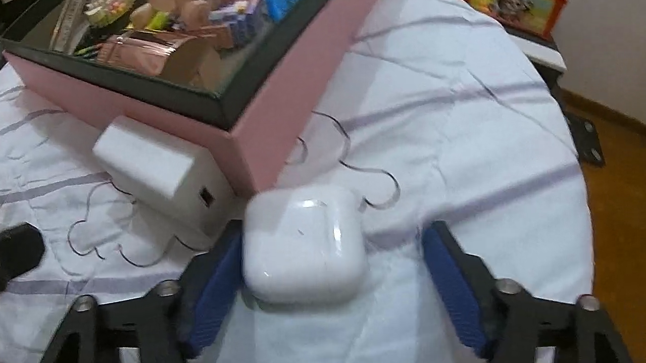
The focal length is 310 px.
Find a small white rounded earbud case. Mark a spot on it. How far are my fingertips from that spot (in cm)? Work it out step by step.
Where the fingertips would meet: at (337, 233), depth ≈ 12.9 cm
Small white rounded earbud case: at (303, 237), depth ≈ 9.8 cm
Forward = object depth - fingertip depth = 9.8 - 12.9 = -3.1 cm
Right of the fingertips ≈ -1.1 cm
Down from the fingertips ≈ -0.7 cm
Straight-line distance = sqrt(forward^2 + right^2 + down^2) = sqrt((-3.1)^2 + (-1.1)^2 + (-0.7)^2) = 3.4 cm
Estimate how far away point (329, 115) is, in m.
0.150
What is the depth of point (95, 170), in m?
0.131
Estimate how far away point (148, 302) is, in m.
0.066
